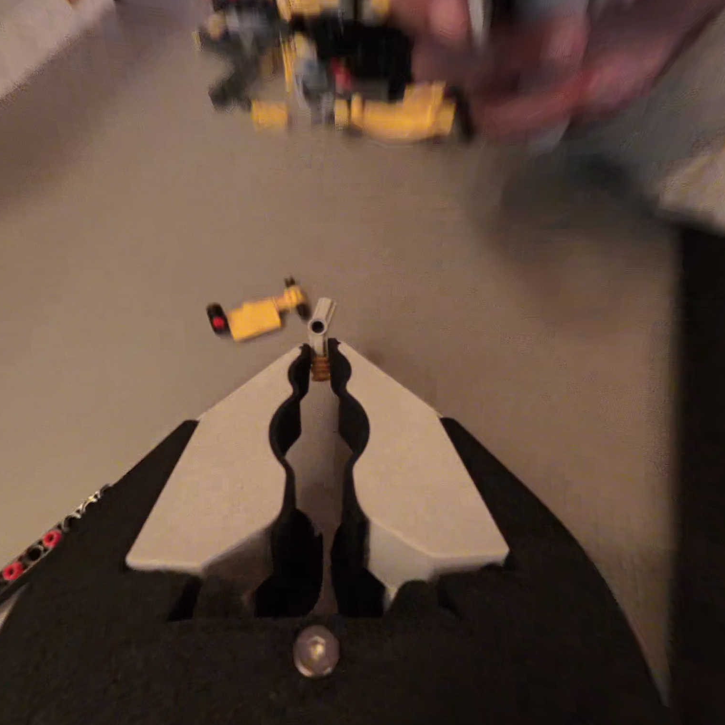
Report the depth difference of point 228,81 with respect to point 22,628. Use a full sentence.
With point 22,628 set to zero depth, point 228,81 sits at 212 mm.

How far is point 380,10 to point 228,81? Use a full sentence.
The real-world distance between point 380,10 and point 228,81 is approximately 111 mm.

What's the 3D distance point 420,322 to point 85,572? Use a full sentence.
The segment joining point 420,322 and point 85,572 has a length of 169 mm.

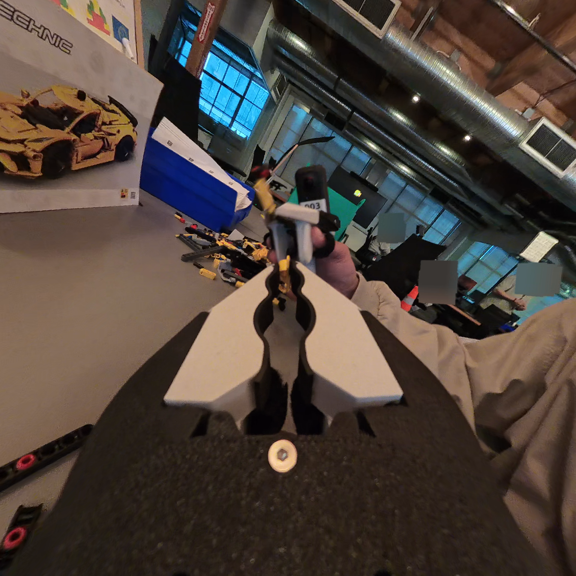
Report the depth difference of point 558,163 with respect to point 186,153. Use a full sentence.
With point 186,153 set to zero depth, point 558,163 sits at 2255 mm.

How far is point 286,337 to point 558,163? Use a full sentence.
The real-world distance between point 286,337 and point 558,163 is approximately 4374 mm.

What's the 3D distance point 60,216 to point 47,173? Use a full sentence.
The segment joining point 60,216 and point 47,173 has a length of 47 mm.

